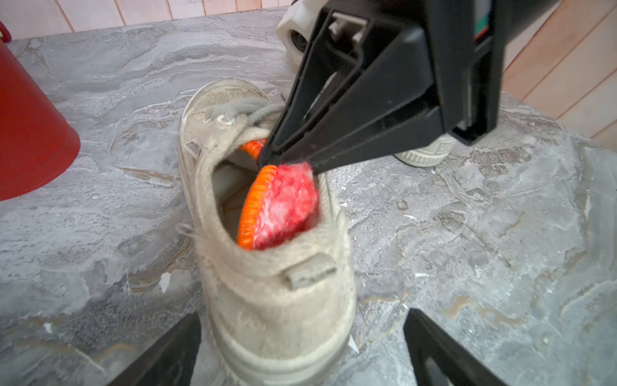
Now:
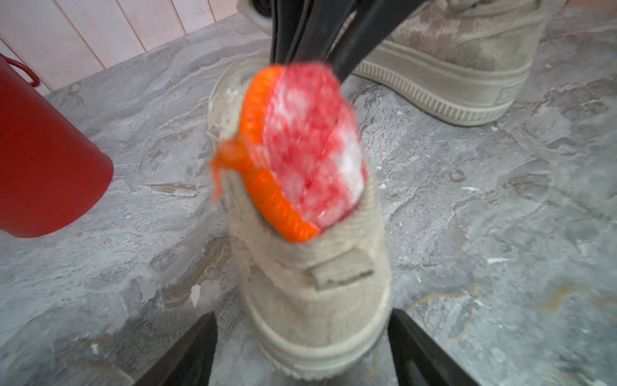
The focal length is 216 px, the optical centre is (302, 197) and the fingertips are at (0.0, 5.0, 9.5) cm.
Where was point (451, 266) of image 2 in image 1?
[388, 276]
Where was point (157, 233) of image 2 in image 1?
[128, 218]
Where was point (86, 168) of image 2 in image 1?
[52, 139]
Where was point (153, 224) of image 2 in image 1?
[123, 208]
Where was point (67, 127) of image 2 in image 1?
[36, 92]
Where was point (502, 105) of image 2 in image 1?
[440, 155]
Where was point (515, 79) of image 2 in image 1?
[451, 138]
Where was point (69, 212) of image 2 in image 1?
[24, 182]
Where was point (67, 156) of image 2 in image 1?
[34, 123]
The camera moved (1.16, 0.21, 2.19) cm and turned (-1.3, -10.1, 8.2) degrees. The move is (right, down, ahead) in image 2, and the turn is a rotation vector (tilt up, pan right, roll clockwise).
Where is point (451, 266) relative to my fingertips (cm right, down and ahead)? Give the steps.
Match in image 1: (388, 276)
Lens distortion: small
Without the rotation = (388, 276) rotated by (1.3, 10.1, -8.2) degrees = (446, 261)
Shift in x = 446 - 451 = -5 px, too small to triangulate
Depth by eye ≈ 14.0 cm
Right of the camera ≈ 9.6 cm
Down from the camera ≈ 4.2 cm
Offset = (right, down, depth) - fingertips = (9.6, 4.2, 14.0) - (0.0, 5.0, 9.5) = (9.6, -0.8, 4.5) cm
Would the fingertips close on that exact spot? no
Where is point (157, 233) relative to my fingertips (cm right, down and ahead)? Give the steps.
Match in image 1: (128, 218)
Lens distortion: small
Without the rotation = (128, 218) rotated by (1.3, 10.1, -8.2) degrees = (187, 230)
Shift in x = 187 - 157 = 30 px
Pixels from centre = 187 - 302 = -115 px
Depth = (focal length · move right - pixels from centre · move ahead) / shift = (216 · 1.16 - (-115) · 2.19) / 30 = (250.56 - (-251.85)) / 30 = 502.41 / 30 = 16.7 cm
Right of the camera ≈ -11.2 cm
Down from the camera ≈ 2.6 cm
Offset = (right, down, depth) - fingertips = (-11.2, 2.6, 16.7) - (0.0, 5.0, 9.5) = (-11.2, -2.4, 7.2) cm
Would the fingertips close on that exact spot? no
